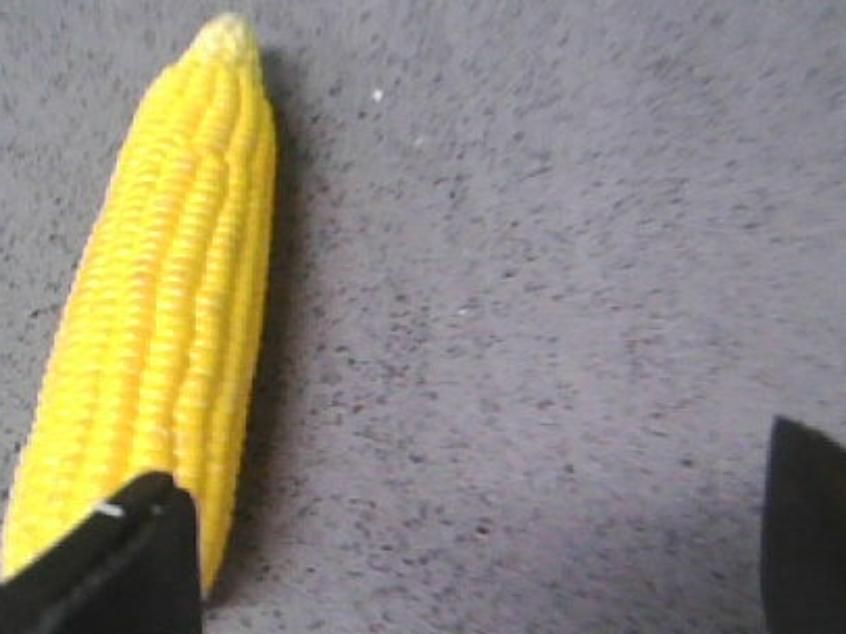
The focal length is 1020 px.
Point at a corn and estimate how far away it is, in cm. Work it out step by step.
Position in the image: (151, 366)
Edges: (74, 290), (261, 320)
Apparent span = √((261 − 74)² + (320 − 290)²) = 189 px
Physical span ≈ 4.7 cm
Distance from the camera = focal length × physical span ÷ apparent span = 1020 × 4.7 ÷ 189 = 25.4 cm
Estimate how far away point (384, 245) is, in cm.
31.1
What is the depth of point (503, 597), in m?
0.256
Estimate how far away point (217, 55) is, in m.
0.306
